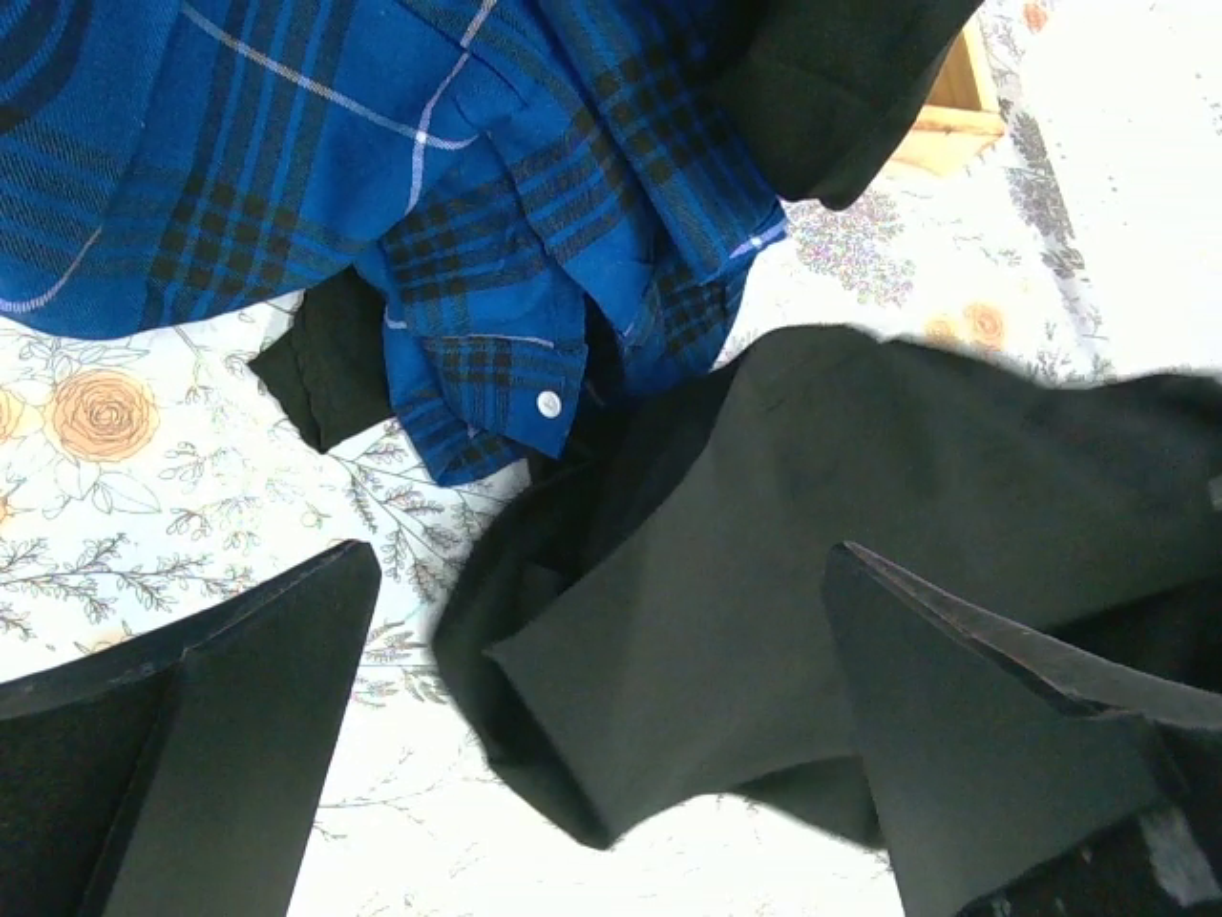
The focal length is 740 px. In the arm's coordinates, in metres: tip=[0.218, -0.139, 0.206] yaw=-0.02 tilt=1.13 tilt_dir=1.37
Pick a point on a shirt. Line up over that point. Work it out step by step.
Shirt: pixel (516, 163)
Where the gripper would land: (440, 602)
Error right in the picture: about -0.002 m
Error up in the picture: about 0.139 m
Picture right, in the arm's axes = (cos(yaw), sin(yaw)) = (cos(-0.02), sin(-0.02)) = (1.000, -0.020)
Picture up, in the arm's axes = (-sin(yaw), cos(yaw)) = (0.020, 1.000)
Move = error right * picture right + error up * picture up = -0.002 * (1.000, -0.020) + 0.139 * (0.020, 1.000) = (0.001, 0.139) m
Target = tip + move = (0.218, -0.139) + (0.001, 0.139) = (0.219, 0.000) m
Length of the move = sqrt(0.001^2 + 0.139^2) = 0.139 m
Lined up before moving (within 0.02 m)? 0.139 >= 0.02, so no
